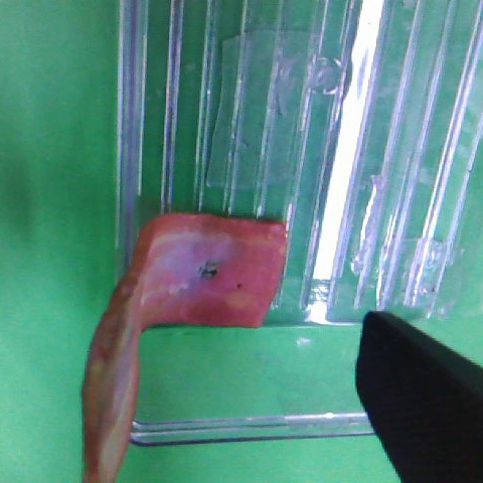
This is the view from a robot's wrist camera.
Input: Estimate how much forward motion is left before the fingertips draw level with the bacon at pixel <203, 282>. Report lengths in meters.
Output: Still 0.057 m.
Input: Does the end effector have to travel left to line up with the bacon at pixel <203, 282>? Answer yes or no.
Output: No
